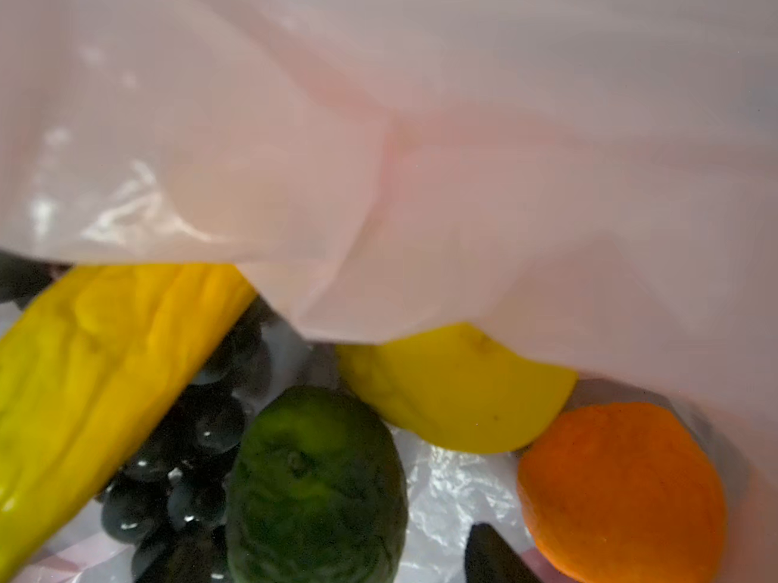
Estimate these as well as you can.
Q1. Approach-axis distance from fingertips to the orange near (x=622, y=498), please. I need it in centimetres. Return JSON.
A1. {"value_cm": 1.7}

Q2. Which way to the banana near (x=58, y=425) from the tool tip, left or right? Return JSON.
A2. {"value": "left"}

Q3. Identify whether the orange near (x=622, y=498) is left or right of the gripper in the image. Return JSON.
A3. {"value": "right"}

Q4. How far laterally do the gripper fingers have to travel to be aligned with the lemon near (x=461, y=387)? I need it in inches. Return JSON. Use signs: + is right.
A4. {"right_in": 1.2}

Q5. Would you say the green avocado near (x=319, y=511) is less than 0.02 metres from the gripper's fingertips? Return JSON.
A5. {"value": true}

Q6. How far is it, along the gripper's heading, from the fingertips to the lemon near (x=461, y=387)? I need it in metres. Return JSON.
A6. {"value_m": 0.014}

